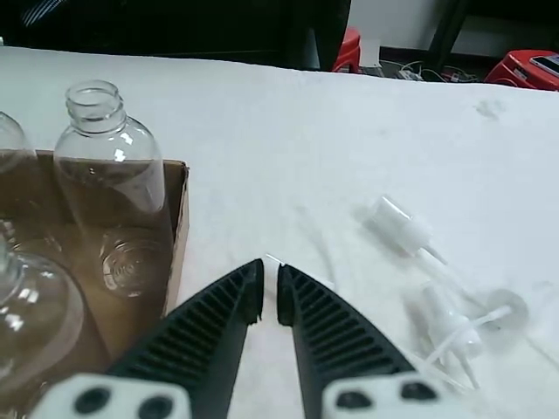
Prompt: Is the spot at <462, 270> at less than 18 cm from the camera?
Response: No.

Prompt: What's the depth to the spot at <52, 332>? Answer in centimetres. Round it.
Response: About 11 cm from the camera.

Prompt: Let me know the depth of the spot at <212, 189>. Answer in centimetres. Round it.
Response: It's about 27 cm away.

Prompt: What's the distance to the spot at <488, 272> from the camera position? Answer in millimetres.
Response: It's roughly 254 mm from the lens.

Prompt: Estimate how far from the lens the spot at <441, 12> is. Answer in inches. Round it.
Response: It's roughly 71 in from the lens.

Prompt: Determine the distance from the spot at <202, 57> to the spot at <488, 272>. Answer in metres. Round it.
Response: ~0.48 m

